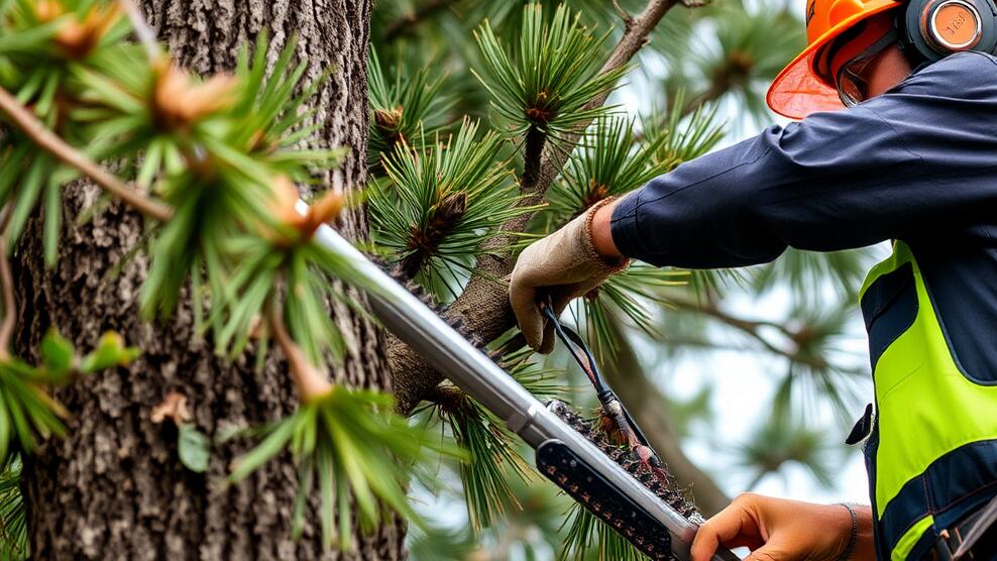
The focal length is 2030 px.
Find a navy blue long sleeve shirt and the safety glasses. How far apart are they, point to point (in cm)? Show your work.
Navy blue long sleeve shirt: at (958, 214), depth ≈ 174.5 cm
Safety glasses: at (857, 72), depth ≈ 203.1 cm
Offset across the image ≈ 15.1 cm
Depth offset = 203.1 - 174.5 = 28.6 cm
Total distance = sqrt(offset across the image^2 + depth offset^2) = sqrt(15.1^2 + 28.6^2) = 32.3 cm
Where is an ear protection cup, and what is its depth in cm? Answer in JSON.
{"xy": [950, 1], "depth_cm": 188.5}
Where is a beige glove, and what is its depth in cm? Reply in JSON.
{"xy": [557, 275], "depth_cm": 182.3}
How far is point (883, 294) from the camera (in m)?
1.817
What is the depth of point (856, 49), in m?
2.018
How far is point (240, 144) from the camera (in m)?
1.328
